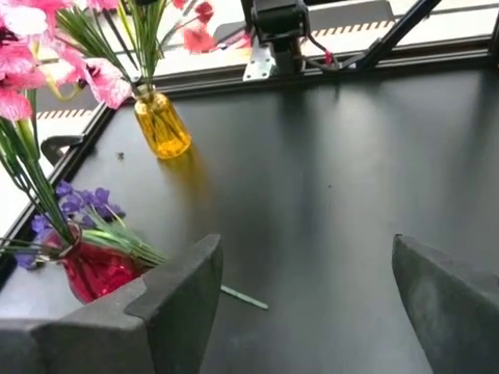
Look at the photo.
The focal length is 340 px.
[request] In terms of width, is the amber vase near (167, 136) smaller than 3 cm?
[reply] No.
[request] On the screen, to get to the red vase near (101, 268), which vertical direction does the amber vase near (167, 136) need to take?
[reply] down
